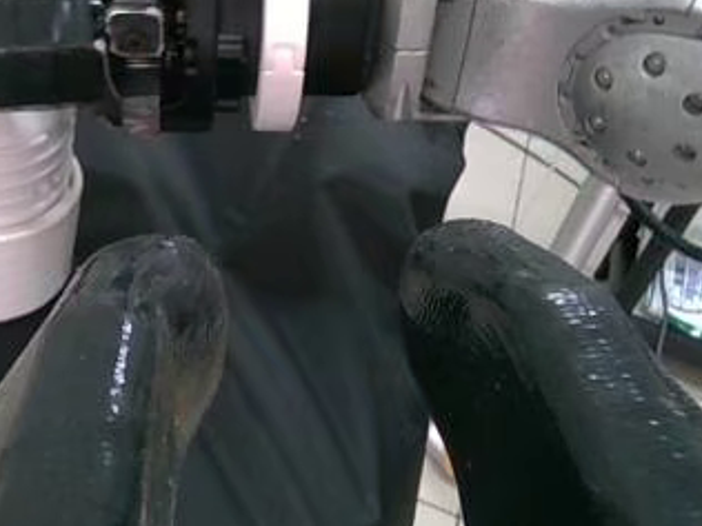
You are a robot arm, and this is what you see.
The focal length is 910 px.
Of pixel (440,311) and pixel (94,100), the camera is farther from pixel (94,100).
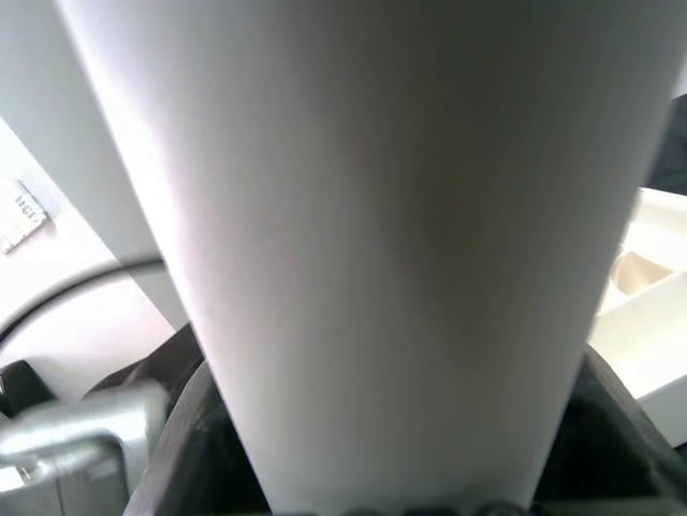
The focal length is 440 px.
Of pixel (609,406) and the leg seen at (376,238), the camera is farther from pixel (609,406).
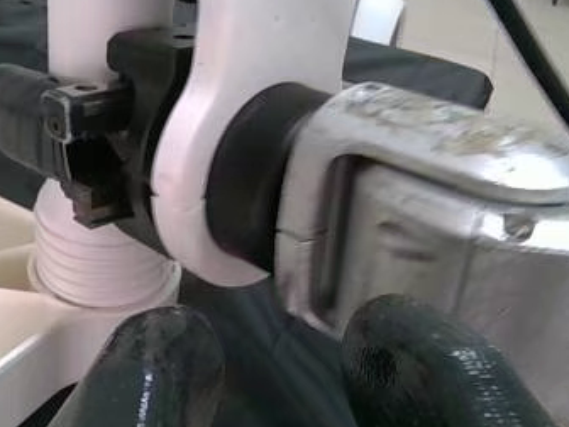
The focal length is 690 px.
Of pixel (244,392) and the corner socket seen at (99,265), the camera is farther from pixel (244,392).
